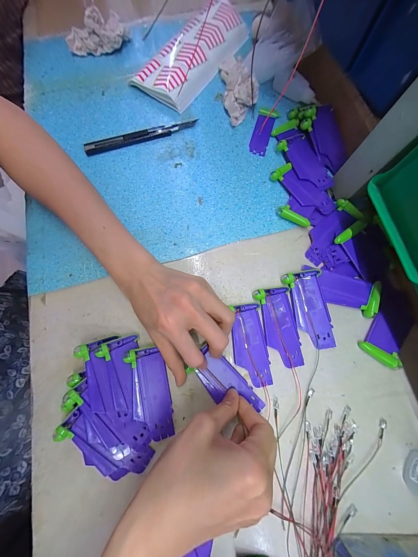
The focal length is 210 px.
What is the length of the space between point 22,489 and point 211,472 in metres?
0.316

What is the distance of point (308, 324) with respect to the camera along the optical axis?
238mm

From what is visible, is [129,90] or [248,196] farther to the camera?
[129,90]

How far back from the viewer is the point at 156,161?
0.949ft

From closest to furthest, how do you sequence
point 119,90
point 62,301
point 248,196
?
point 62,301 < point 248,196 < point 119,90

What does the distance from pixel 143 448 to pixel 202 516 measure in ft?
0.318

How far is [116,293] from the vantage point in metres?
0.247

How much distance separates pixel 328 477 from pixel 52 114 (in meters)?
0.569

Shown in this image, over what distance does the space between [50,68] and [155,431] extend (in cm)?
53.9

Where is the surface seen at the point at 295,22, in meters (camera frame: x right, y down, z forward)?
(0.108, -0.321, 0.257)

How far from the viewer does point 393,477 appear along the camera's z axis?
0.205 m

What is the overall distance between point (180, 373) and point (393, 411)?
230 mm

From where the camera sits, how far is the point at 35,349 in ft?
0.750

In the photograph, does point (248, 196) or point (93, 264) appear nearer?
point (93, 264)

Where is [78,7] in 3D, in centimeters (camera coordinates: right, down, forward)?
(-25.1, -52.0, 39.4)

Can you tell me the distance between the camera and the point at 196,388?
8.83 inches

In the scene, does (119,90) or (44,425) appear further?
(119,90)

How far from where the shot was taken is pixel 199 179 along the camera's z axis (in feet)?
0.934

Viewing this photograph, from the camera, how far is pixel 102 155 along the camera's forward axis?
0.947 ft

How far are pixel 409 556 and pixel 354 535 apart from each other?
4.0cm

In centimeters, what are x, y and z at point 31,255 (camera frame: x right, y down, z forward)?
(-21.9, -2.8, 25.4)

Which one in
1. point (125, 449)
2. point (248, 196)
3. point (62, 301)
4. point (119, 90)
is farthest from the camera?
point (119, 90)

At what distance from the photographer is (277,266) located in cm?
25.8
